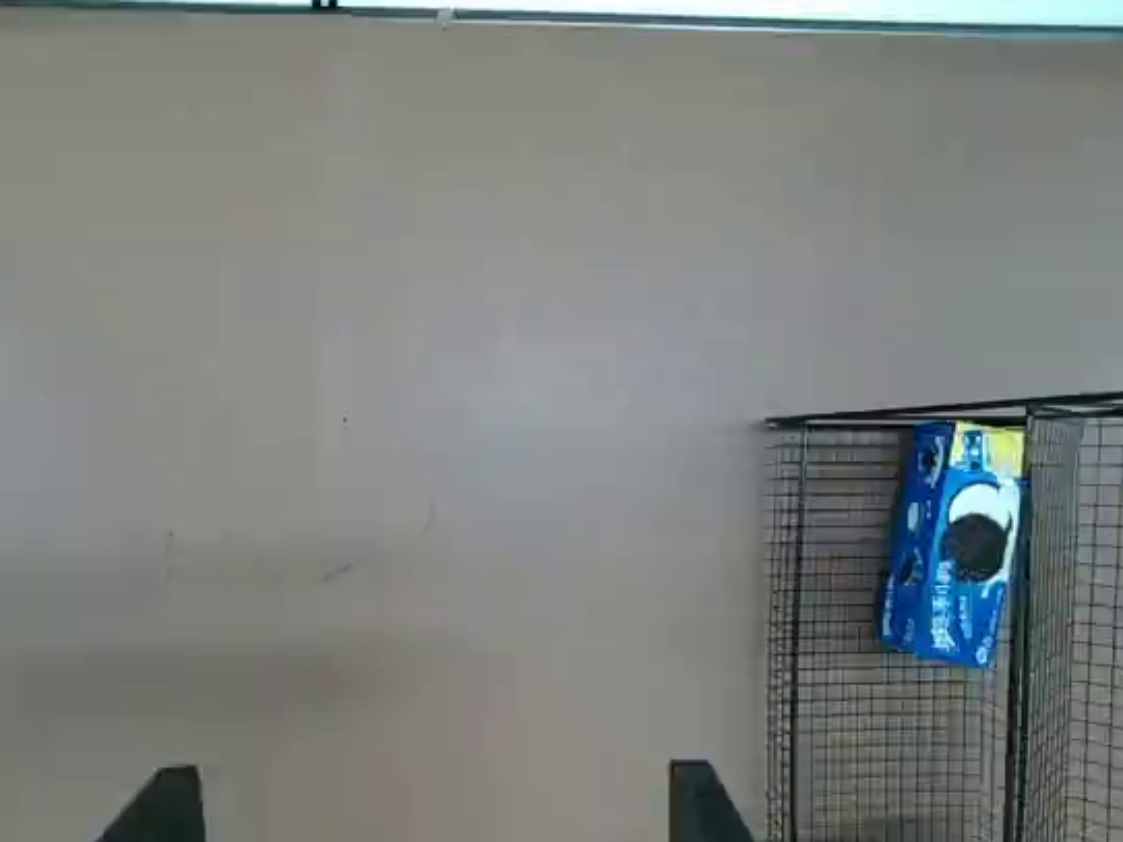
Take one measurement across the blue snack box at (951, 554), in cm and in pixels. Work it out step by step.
Actual size ≈ 17.0 cm
Edge pixels: (934, 658), (973, 426)
Size in pixels = √((973 - 934)² + (658 - 426)²) = 235 px
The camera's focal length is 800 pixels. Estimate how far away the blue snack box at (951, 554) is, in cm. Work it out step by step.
Distance from the camera = focal length × actual size / size in pixels = 800 × 17.0 / 235 = 57.9 cm
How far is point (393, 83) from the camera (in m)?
0.59
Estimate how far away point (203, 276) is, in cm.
59.1
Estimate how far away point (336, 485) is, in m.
0.60
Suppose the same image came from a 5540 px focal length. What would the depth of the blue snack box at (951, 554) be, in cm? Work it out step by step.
Distance from the camera = focal length × actual size / size in pixels = 5540 × 17.0 / 235 = 400.8 cm
